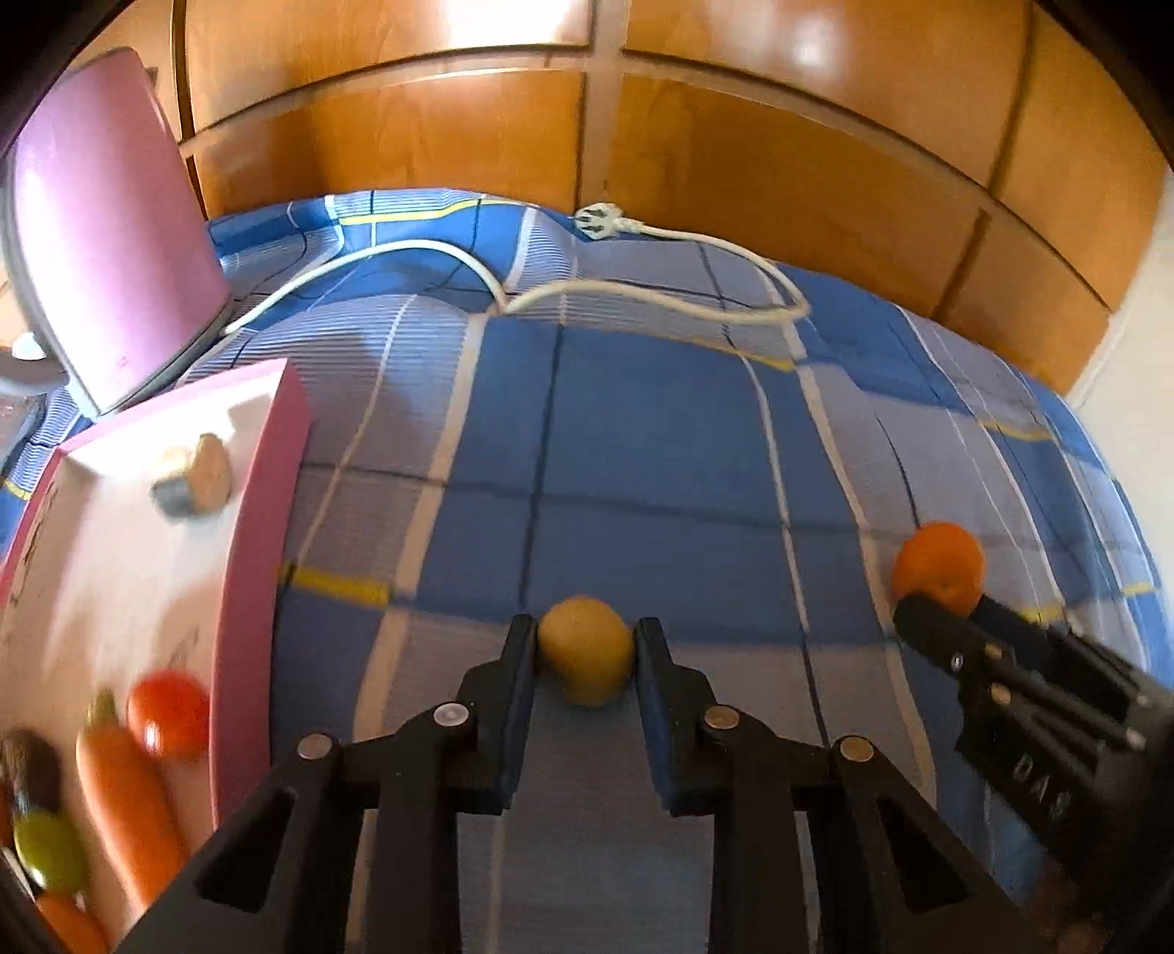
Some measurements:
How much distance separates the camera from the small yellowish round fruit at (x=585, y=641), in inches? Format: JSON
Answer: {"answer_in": 4.1}
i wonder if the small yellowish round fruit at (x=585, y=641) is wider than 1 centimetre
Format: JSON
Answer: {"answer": true}
